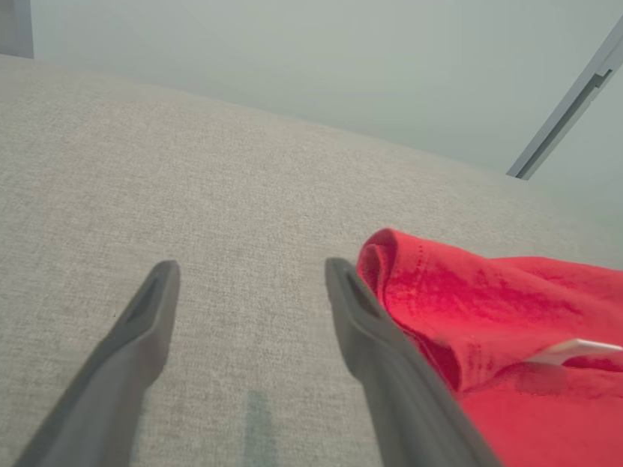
**Give me the range from the camera to pixel (546,43). Measure in cm.**
roughly 65.2 cm

**Find the distance between pixel (432,309) and the camera. Measure in cm.**
roughly 19.2 cm

**Can you estimate how far pixel (432,309) is from pixel (310,336) (cm)?**
roughly 6.4 cm

**Depth comparison between pixel (261,262) and pixel (250,421): which is farther?**
pixel (261,262)

